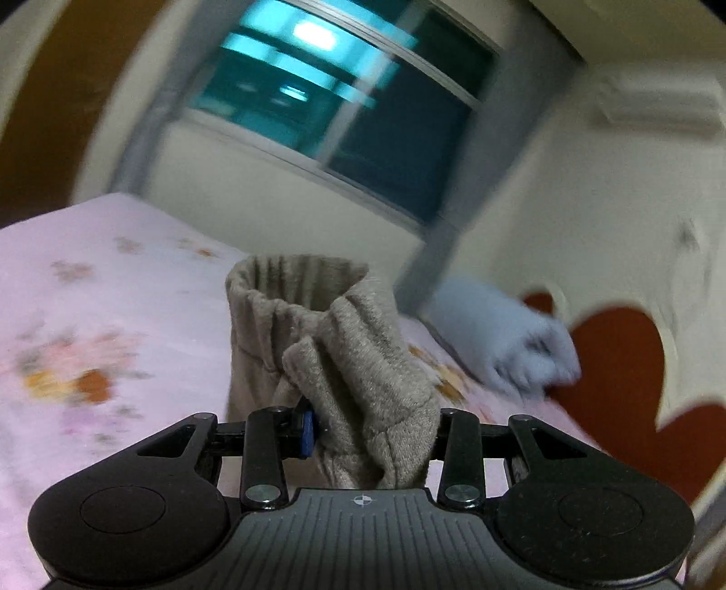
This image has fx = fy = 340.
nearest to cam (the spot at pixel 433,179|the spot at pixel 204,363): The spot at pixel 204,363
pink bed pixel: 114,318
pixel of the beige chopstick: No beige chopstick in view
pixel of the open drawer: No open drawer visible
